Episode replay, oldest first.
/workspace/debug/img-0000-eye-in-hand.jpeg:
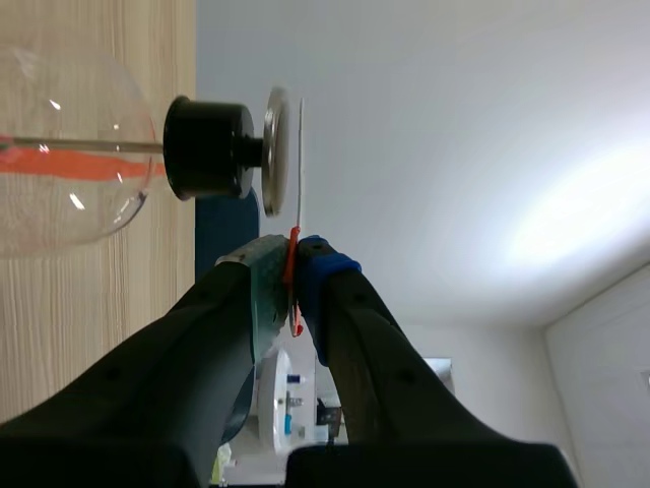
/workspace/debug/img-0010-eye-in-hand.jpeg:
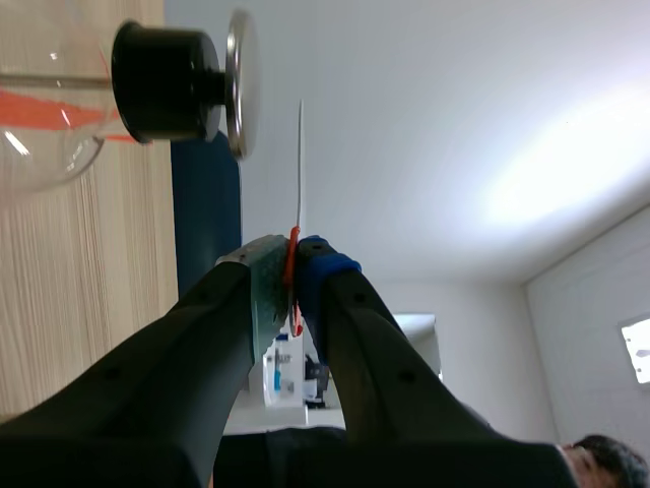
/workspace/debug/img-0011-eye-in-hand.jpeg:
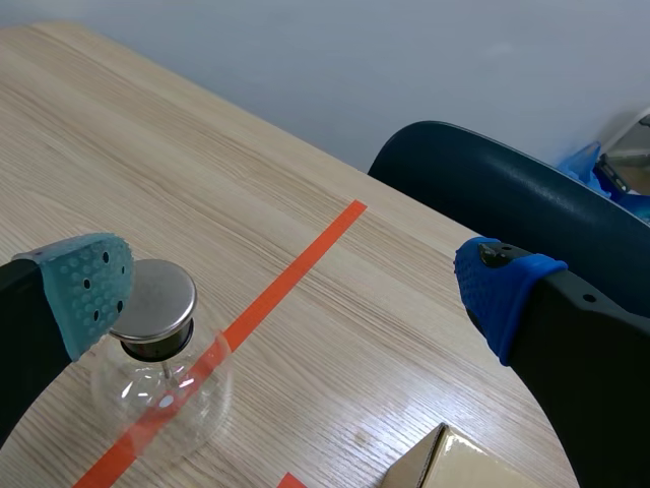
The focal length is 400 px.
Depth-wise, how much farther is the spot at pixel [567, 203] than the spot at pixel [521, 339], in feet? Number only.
1.4
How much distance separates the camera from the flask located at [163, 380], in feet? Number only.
0.8
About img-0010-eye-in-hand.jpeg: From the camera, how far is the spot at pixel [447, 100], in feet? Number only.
4.0
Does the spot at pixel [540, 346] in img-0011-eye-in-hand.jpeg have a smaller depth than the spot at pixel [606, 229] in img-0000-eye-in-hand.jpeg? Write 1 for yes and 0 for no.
1
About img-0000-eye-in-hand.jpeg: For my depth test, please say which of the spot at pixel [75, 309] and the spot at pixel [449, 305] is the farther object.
spot at pixel [449, 305]
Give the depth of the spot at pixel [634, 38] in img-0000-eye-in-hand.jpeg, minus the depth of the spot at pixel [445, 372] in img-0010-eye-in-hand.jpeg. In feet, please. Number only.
-5.3
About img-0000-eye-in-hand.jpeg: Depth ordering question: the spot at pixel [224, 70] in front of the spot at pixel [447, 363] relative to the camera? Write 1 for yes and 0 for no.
1
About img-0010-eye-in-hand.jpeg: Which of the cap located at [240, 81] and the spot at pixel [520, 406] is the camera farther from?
spot at pixel [520, 406]
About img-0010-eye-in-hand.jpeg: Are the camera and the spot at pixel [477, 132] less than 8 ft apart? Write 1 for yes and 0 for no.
1
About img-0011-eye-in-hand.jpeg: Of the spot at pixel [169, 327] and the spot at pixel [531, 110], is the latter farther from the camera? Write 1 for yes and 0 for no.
1
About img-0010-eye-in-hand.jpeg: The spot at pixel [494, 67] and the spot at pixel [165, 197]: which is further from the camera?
spot at pixel [494, 67]
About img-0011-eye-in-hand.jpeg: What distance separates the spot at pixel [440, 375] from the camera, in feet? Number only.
1.2
